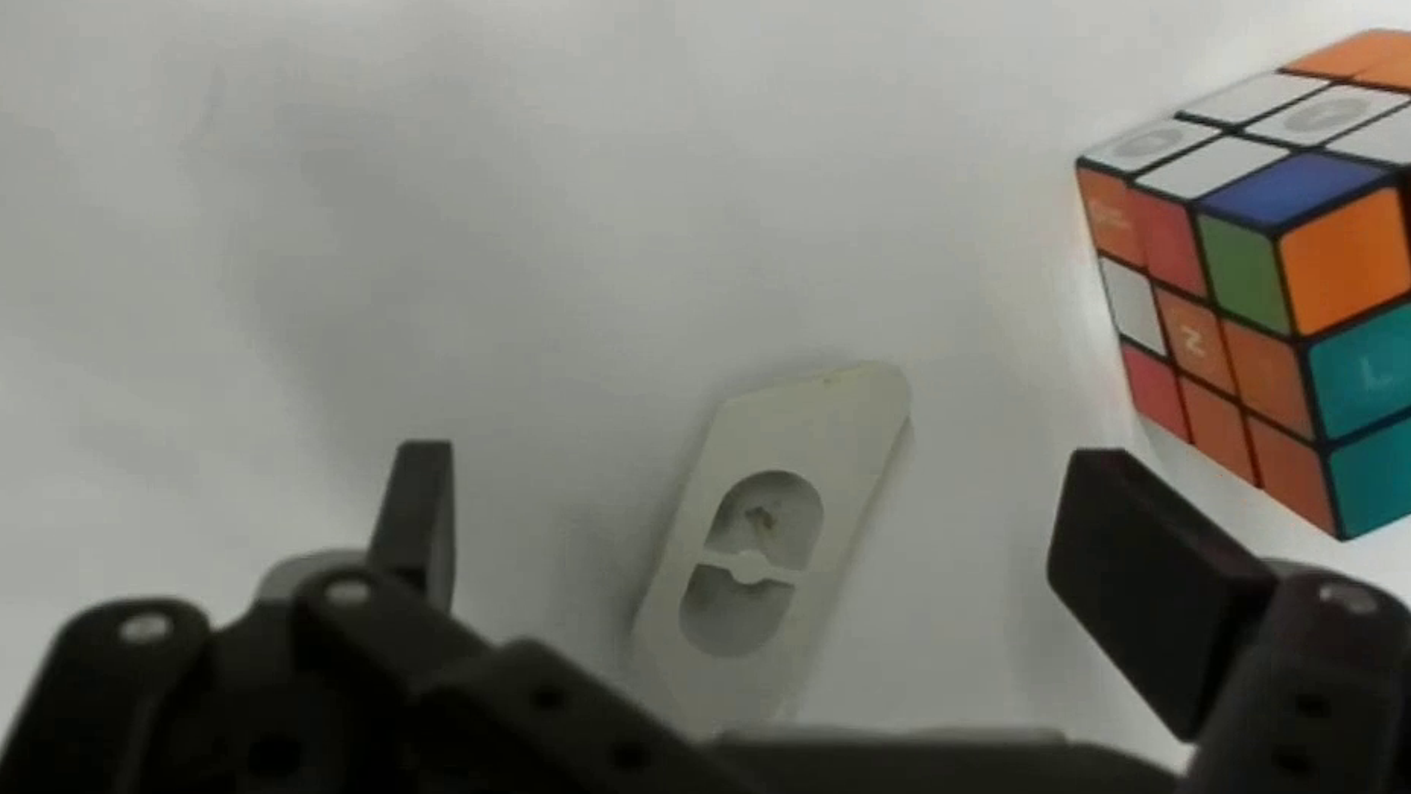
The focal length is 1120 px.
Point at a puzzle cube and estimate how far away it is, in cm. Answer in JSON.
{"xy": [1344, 269], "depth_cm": 16.0}
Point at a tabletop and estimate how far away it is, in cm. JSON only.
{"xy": [543, 200], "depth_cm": 20.6}
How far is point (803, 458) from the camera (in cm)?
21.7
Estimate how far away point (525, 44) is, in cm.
19.6
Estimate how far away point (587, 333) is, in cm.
21.7
